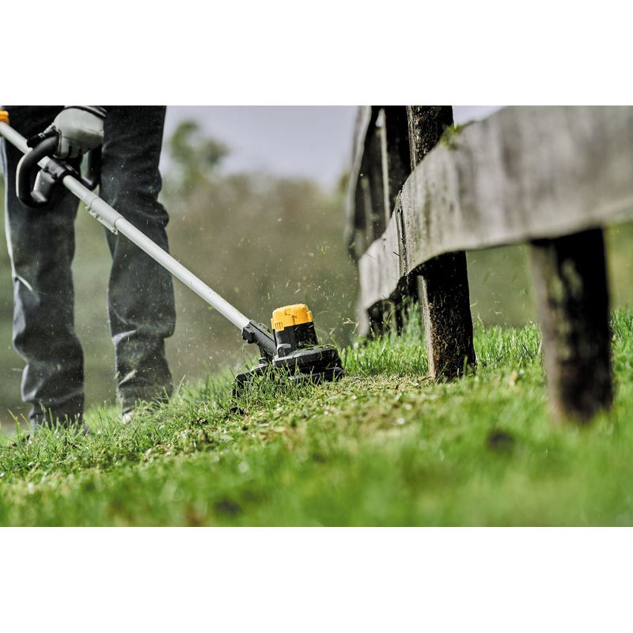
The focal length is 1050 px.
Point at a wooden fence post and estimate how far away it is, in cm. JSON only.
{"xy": [442, 269], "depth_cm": 248.9}
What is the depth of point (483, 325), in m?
2.575
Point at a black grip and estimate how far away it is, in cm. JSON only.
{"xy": [32, 172], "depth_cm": 300.1}
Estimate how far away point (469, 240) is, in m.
2.178
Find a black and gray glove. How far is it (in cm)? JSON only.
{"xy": [77, 130], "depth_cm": 289.6}
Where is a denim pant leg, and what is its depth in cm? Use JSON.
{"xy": [129, 261], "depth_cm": 294.8}
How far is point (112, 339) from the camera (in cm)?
294.6
